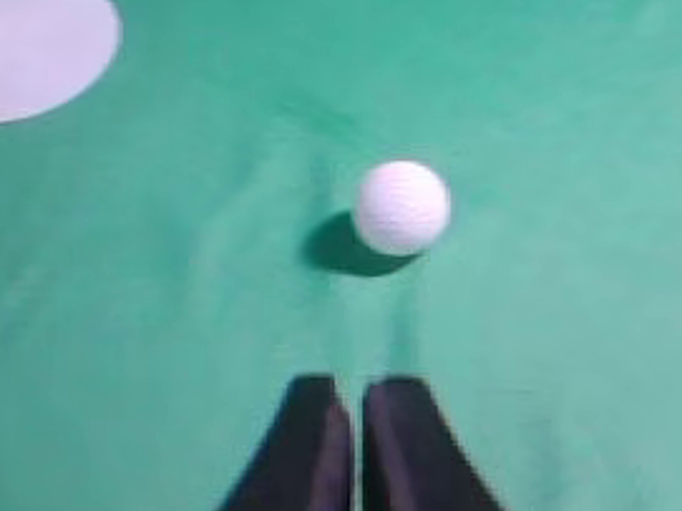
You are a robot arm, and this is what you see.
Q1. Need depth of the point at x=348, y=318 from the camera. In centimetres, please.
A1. 51.4 cm.

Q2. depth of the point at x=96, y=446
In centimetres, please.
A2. Roughly 49.3 cm.

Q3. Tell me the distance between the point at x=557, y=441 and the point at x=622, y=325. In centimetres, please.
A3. It comes to 5.9 cm.

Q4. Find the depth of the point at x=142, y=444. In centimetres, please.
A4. Depth: 48.9 cm.

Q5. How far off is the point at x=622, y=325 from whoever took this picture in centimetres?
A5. The depth is 48.7 cm.

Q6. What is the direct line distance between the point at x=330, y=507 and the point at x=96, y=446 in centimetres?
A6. Somewhere around 41.5 cm.

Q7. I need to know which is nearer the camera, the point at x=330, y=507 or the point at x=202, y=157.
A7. I'd say the point at x=330, y=507.

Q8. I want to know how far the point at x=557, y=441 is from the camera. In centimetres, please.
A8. Looks like 45.7 cm.

